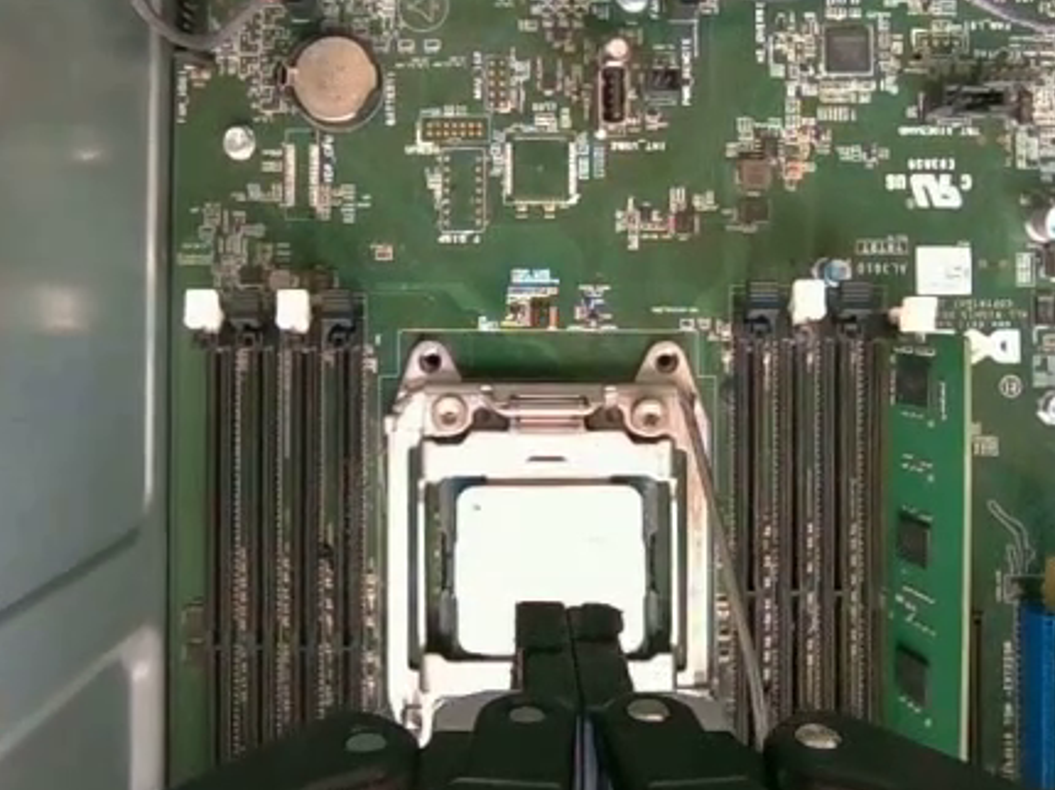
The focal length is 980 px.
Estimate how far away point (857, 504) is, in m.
0.23
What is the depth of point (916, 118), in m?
0.23
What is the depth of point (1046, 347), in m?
0.23
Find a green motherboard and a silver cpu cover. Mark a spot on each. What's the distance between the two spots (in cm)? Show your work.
Green motherboard: pixel (877, 197), depth: about 23.1 cm
Silver cpu cover: pixel (533, 491), depth: about 22.2 cm
Offset in the image plane: about 10.6 cm
Depth offset = 23.1 - 22.2 = 0.9 cm
Straight-line distance = sqrt(offset in the image plane^2 + depth offset^2) = sqrt(10.6^2 + 0.9^2) = 10.6 cm
